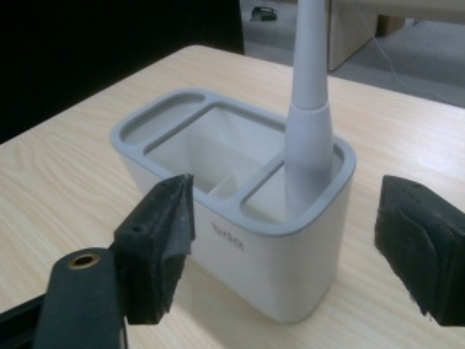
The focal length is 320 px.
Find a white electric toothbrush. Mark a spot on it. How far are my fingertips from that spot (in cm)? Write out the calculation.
Where the fingertips would meet: at (281, 192), depth ≈ 11.2 cm
White electric toothbrush: at (310, 122), depth ≈ 13.3 cm
Ahead = object depth - fingertip depth = 13.3 - 11.2 = 2.1 cm
Right of the fingertips ≈ 1.4 cm
Down from the fingertips ≈ -2.8 cm
Total distance = √(ahead² + right² + down²) = √(2.1² + 1.4² + (-2.8)²) = 3.8 cm
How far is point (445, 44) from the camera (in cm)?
190.1
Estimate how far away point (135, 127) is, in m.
0.214
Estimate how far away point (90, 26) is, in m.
0.942
